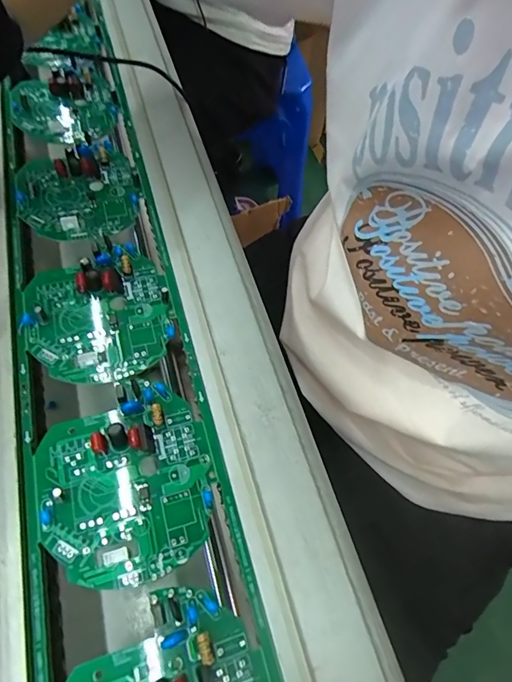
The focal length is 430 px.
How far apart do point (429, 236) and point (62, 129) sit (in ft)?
0.95

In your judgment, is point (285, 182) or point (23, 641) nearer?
point (23, 641)

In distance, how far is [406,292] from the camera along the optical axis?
9.34 inches

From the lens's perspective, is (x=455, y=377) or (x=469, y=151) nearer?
(x=469, y=151)

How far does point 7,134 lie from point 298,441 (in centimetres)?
30.3

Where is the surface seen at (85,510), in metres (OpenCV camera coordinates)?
(-0.081, 0.081, 0.205)

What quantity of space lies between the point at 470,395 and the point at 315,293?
0.402 feet

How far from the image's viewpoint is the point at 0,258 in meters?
0.26

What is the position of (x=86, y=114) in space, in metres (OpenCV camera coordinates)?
(-0.137, -0.183, 0.345)

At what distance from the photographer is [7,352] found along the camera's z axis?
23.3 centimetres

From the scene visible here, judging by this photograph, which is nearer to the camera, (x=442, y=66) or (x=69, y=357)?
(x=442, y=66)

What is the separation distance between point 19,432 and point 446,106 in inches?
10.00

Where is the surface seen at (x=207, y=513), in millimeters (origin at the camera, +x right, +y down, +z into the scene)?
(-24, 85, 211)

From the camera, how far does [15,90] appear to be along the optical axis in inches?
12.84

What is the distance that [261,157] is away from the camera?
1.38 m

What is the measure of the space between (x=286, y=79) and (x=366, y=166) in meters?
0.77

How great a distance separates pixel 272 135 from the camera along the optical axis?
134.9cm

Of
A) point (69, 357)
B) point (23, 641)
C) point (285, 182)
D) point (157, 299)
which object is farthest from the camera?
point (285, 182)

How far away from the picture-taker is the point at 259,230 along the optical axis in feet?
3.27

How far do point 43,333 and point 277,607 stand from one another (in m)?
0.19

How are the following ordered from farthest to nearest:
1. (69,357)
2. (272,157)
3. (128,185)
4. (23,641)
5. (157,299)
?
(272,157) > (128,185) > (157,299) > (69,357) > (23,641)

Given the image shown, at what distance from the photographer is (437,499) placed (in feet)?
1.12

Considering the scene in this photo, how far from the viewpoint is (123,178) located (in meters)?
0.32
